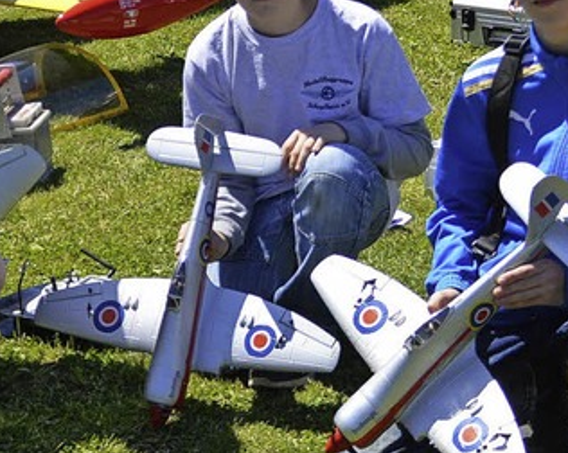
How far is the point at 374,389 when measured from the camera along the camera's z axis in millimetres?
3211

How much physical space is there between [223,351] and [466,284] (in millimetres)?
841

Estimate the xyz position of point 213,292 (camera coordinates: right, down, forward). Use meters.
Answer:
(-0.20, 0.18, 3.98)

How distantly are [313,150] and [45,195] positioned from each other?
2.04m

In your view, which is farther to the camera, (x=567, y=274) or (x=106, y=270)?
(x=106, y=270)

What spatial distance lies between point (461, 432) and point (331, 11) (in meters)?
1.30

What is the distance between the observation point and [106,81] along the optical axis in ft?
21.4

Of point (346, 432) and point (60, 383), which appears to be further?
point (60, 383)

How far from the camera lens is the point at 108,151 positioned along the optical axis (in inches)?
237

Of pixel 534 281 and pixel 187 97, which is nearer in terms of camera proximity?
pixel 534 281

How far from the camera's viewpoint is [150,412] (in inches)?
152

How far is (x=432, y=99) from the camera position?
252 inches

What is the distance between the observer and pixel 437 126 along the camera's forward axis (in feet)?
19.9

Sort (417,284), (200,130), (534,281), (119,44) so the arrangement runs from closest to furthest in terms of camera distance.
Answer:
(534,281), (200,130), (417,284), (119,44)

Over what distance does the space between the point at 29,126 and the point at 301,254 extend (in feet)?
6.38

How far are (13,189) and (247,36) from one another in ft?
2.50

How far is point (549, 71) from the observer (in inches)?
129

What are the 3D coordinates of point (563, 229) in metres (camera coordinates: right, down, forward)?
(0.56, 0.00, 2.96)

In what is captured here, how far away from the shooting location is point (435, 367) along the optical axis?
3.23 metres

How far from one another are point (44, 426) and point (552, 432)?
131 centimetres

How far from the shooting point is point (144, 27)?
264 inches

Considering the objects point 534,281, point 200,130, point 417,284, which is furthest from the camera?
point 417,284

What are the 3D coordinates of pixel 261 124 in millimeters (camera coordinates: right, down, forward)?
(-62, -281, 4002)
